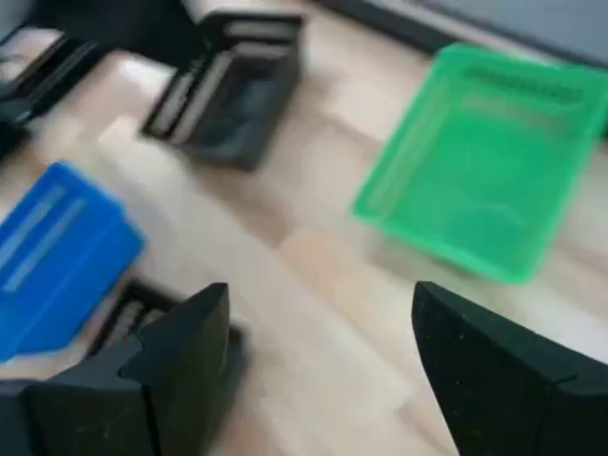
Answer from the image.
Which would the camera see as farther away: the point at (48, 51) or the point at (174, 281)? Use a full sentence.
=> Ranking the point at (48, 51) and the point at (174, 281) by depth, the farther comes out as the point at (48, 51).
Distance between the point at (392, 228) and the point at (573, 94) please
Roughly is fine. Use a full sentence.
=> The point at (392, 228) and the point at (573, 94) are 15 centimetres apart.
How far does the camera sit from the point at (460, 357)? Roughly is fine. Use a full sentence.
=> The picture puts the point at (460, 357) at a depth of 8 centimetres.
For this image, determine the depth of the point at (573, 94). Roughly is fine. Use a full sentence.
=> From the lens, the point at (573, 94) is about 29 centimetres away.
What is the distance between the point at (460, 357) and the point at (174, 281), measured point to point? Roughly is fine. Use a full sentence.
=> The actual distance between the point at (460, 357) and the point at (174, 281) is close to 32 centimetres.
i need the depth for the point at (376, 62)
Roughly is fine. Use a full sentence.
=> From the lens, the point at (376, 62) is about 41 centimetres away.
